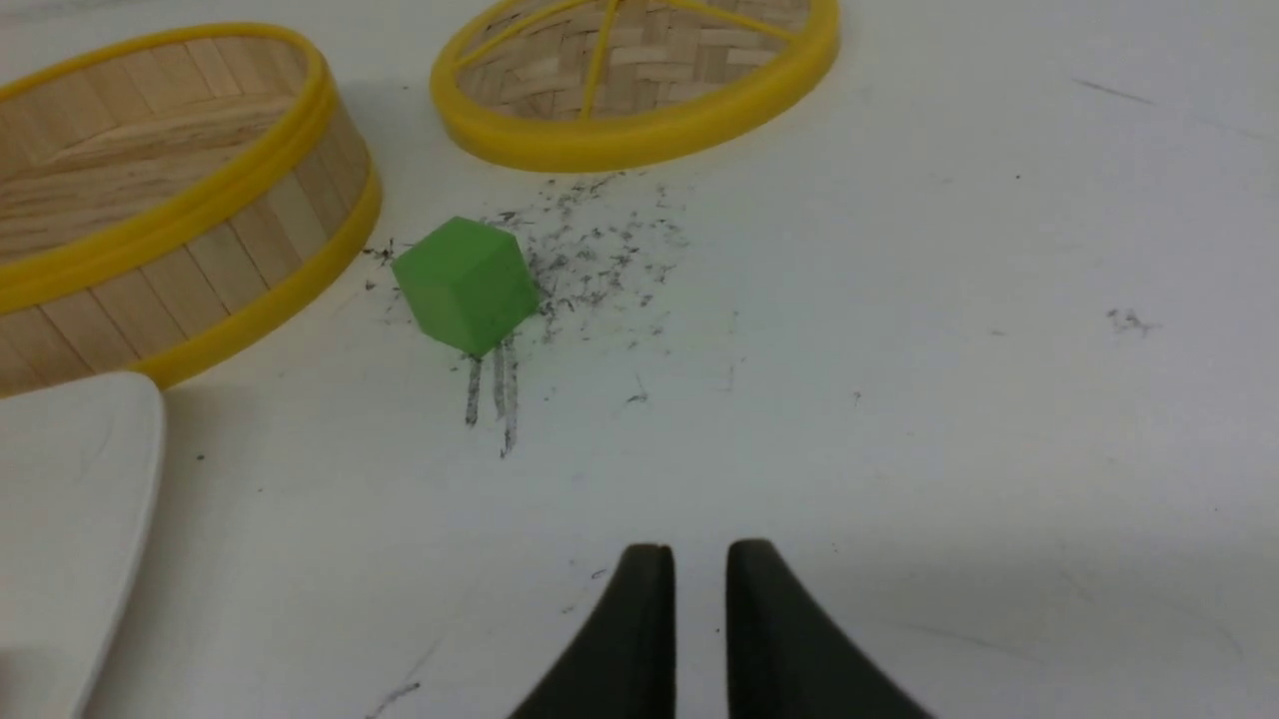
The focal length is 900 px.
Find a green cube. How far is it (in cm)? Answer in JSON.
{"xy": [468, 288], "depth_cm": 32.5}
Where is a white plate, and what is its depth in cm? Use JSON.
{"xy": [82, 427], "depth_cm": 32.8}
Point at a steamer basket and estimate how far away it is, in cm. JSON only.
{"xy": [193, 191], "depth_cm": 33.5}
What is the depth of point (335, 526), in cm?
29.2
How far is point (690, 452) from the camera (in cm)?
28.6
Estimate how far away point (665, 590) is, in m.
0.103
